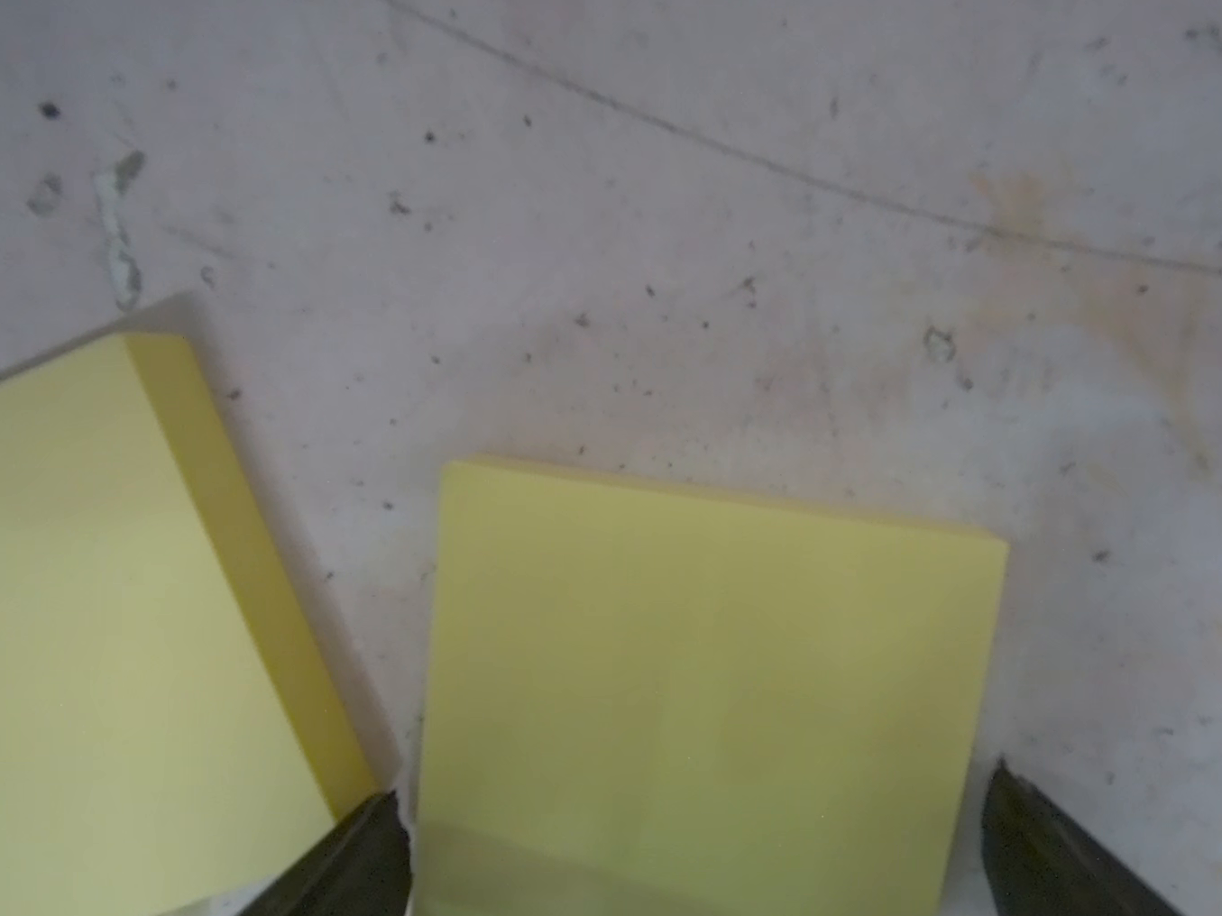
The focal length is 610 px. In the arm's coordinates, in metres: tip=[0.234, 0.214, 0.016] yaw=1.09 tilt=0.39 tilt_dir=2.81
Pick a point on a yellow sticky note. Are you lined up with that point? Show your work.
Yellow sticky note: pixel (708, 667)
Going straight down, the gripper lands at: (693, 826)
Offset right in the image ≈ 0.002 m
Offset up in the image ≈ 0.026 m
Image right, in the arm's axes = (cos(yaw), sin(yaw)) = (cos(1.09), sin(1.09)) = (0.462, 0.887)
Image up, in the arm's axes = (-sin(yaw), cos(yaw)) = (-0.887, 0.462)
Move = offset right × image right + offset up × image up = 0.002 × (0.462, 0.887) + 0.026 × (-0.887, 0.462) = (-0.022, 0.014) m
Target = tip + move = (0.234, 0.214) + (-0.022, 0.014) = (0.212, 0.228) m
Distance to move = √((-0.022)² + 0.014²) = 0.026 m
Lined up (within 0.02 m)? 0.026 ≥ 0.02, so no
